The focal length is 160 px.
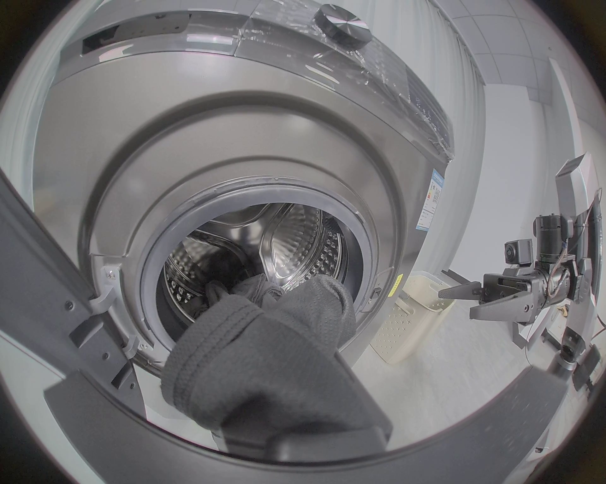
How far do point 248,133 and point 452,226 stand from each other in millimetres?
1980

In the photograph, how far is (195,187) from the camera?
0.115 m

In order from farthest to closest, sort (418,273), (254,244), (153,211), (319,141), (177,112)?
(418,273), (254,244), (319,141), (153,211), (177,112)

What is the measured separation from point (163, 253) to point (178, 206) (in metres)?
0.044

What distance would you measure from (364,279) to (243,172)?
8.88 inches

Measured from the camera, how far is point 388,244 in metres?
0.245

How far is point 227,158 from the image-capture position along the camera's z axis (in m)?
0.117

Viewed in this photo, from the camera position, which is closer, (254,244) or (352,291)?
(352,291)

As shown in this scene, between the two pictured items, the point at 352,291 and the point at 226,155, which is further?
the point at 352,291

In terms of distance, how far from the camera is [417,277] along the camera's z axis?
0.762 meters

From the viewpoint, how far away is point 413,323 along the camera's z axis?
49.3 centimetres

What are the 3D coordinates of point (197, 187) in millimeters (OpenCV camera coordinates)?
(-85, -43, 115)

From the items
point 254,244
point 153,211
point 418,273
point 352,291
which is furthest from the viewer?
point 418,273

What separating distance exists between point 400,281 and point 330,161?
285 millimetres

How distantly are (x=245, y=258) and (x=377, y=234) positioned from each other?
361 mm

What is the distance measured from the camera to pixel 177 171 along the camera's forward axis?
103mm

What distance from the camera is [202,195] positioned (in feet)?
0.380

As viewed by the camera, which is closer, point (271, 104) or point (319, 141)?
point (271, 104)

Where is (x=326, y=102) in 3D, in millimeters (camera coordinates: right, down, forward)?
(21, -123, 117)

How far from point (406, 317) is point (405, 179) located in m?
0.560

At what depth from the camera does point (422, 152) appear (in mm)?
188

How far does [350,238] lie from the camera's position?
0.212 metres

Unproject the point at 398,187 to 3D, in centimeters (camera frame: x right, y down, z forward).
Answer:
(13.2, -7.3, 19.8)
